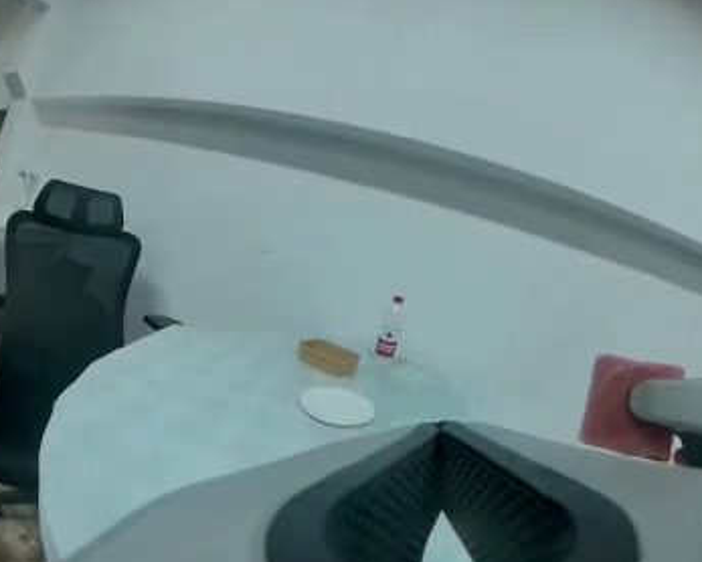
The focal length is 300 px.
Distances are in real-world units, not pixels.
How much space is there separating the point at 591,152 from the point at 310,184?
104.8 centimetres

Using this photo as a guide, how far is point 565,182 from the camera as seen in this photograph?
0.820 meters

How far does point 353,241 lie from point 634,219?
1.071m

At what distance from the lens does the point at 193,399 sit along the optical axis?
21.11 inches

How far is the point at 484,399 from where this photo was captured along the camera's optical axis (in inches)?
40.86

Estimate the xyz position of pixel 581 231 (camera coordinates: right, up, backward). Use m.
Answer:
(0.870, 0.197, -0.943)

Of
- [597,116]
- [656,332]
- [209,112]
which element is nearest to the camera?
[597,116]

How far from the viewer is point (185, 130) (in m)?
1.332

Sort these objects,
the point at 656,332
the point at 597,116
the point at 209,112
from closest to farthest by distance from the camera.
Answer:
the point at 597,116 → the point at 656,332 → the point at 209,112

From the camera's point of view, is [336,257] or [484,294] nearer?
[484,294]

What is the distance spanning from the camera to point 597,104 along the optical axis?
0.772m

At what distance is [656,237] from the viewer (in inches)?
32.87

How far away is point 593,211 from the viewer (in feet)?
2.937

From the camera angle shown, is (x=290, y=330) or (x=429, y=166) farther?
(x=290, y=330)

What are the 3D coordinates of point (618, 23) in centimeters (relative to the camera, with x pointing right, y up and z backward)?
(102.0, 110.2, -71.3)

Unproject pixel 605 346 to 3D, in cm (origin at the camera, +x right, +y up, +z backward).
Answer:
(98.6, -27.0, -91.9)

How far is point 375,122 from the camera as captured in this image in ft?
3.178

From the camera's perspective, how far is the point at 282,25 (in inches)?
41.47

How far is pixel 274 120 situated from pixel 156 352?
93.9 centimetres

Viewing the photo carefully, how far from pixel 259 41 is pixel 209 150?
19.85 inches

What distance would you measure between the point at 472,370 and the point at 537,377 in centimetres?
26.2

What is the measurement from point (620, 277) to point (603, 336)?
250 millimetres
